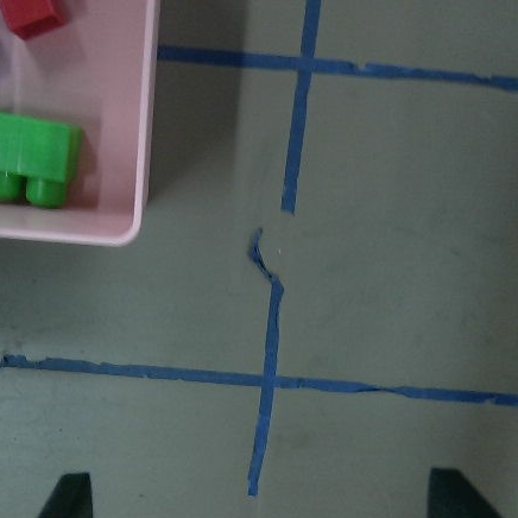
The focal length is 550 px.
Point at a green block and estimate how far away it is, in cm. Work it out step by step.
Pixel: (19, 151)
Edge pixels: (16, 200), (29, 117)
Apparent size = √((29 − 16)² + (200 − 117)²) = 84 px
Actual size ≈ 5.8 cm
Distance from the camera = focal length × actual size / apparent size = 550 × 5.8 / 84 = 38.0 cm
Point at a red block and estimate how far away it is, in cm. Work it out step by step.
Pixel: (25, 23)
Edge pixels: (5, 19), (64, 19)
Apparent size = 64 − 5 = 59 px
Actual size ≈ 3.7 cm
Distance from the camera = focal length × actual size / apparent size = 550 × 3.7 / 59 = 34.5 cm
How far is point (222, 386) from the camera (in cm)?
43.7
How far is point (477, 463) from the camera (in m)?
0.452
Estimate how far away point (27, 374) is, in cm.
43.5
